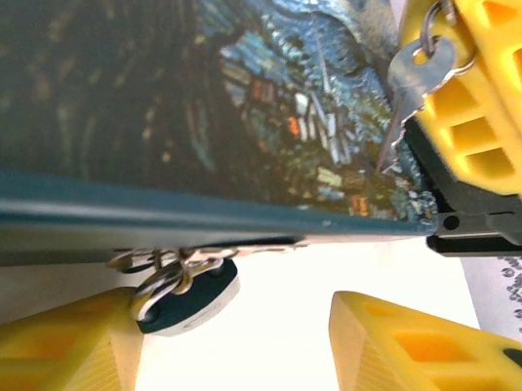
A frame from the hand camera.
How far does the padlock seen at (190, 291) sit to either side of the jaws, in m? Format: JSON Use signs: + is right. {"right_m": -0.012}
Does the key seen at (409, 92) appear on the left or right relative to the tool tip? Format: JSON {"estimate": "right"}
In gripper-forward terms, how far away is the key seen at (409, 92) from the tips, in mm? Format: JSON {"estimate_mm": 18}
